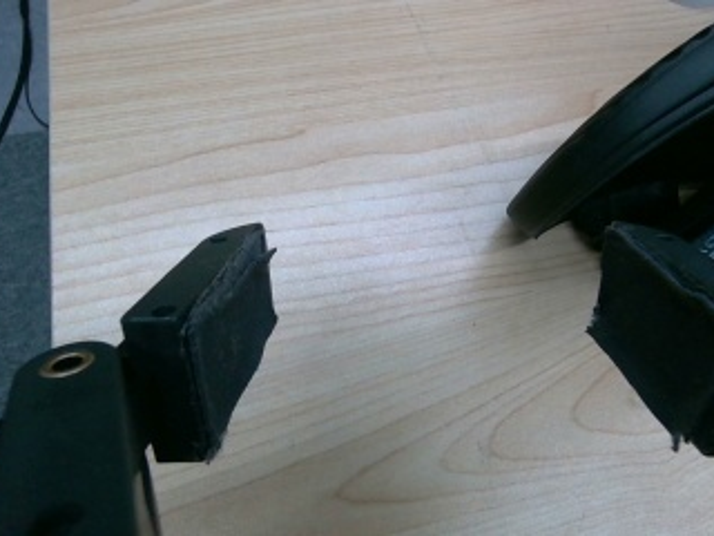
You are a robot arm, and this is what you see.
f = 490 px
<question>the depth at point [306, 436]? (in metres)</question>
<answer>I'd estimate 0.144 metres.</answer>
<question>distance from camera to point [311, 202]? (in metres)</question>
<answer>It's about 0.180 metres away.</answer>
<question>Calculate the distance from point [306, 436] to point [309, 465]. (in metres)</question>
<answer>The distance is about 0.008 metres.</answer>
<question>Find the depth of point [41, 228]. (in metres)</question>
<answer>About 0.911 metres.</answer>
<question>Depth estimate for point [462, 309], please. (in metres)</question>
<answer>Depth: 0.163 metres.</answer>
